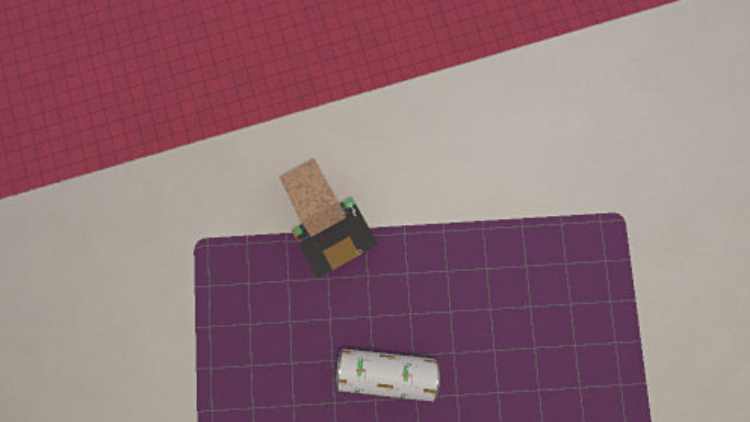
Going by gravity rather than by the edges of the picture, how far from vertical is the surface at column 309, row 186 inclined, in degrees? 62
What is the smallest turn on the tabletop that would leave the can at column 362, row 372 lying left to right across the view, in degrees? 6
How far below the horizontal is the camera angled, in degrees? 85
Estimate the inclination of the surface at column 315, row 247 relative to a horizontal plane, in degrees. 0
